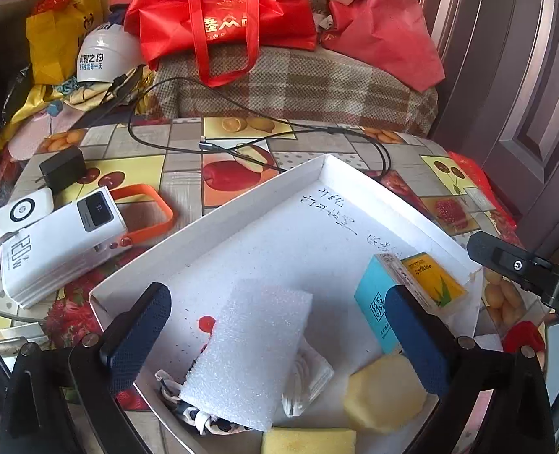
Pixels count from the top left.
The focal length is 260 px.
**Question:** If I'm looking through this camera, how far away is the spot at pixel <391, 91>?
**Answer:** Around 52.5 centimeters.

**Question:** camera to the spot at pixel <447, 345> distance pls
**Answer:** Around 6.4 centimeters.

**Question:** Give me the depth of the spot at pixel <231, 275>.
**Answer:** Around 22.4 centimeters.

